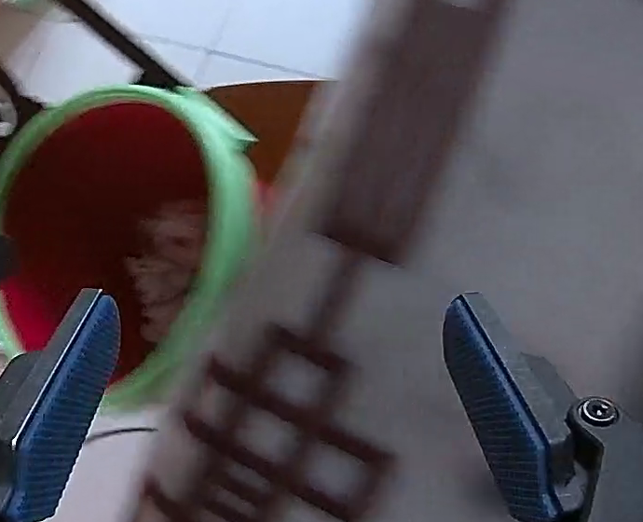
the point at (395,228) camera range (centimetres):
24
range the point at (126,94) to the point at (415,429) (centimetres):
32
estimated 3D distance, the point at (559,179) to the point at (290,355) (centimetres):
13
farthest of the point at (348,176) and the point at (126,94):
point at (126,94)
estimated 3D distance, the point at (395,228) to the point at (578,18) (centimetres):
13
the point at (578,18) depth value (centimetres):
22
distance from camera to the point at (290,355) (centimetres):
24
camera depth of the point at (559,179) (centimetres):
22
